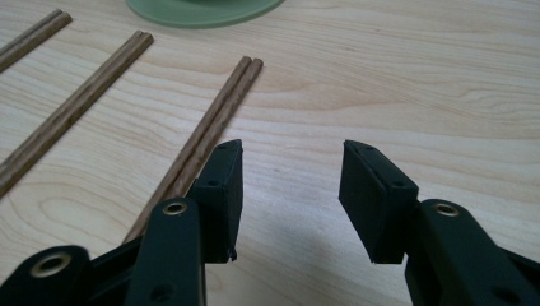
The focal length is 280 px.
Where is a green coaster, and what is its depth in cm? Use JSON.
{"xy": [195, 14], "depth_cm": 22.5}
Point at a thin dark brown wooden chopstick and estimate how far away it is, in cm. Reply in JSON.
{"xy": [32, 149], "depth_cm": 15.4}
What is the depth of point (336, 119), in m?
0.165
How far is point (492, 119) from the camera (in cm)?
16.2
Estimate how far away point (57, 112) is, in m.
0.167
